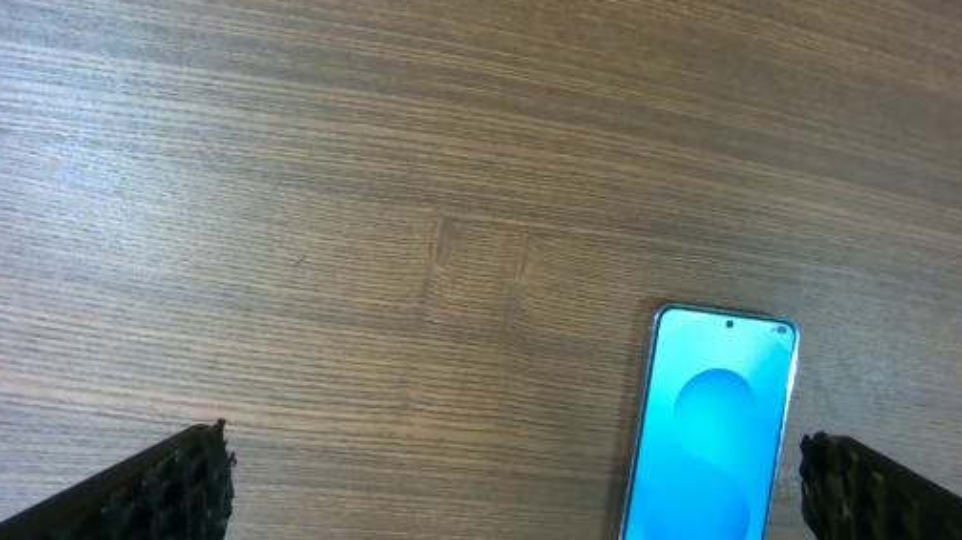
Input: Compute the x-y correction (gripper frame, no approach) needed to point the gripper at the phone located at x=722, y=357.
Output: Right: 87 mm, down: 96 mm.
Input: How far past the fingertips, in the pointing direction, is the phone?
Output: Approx. 156 mm.
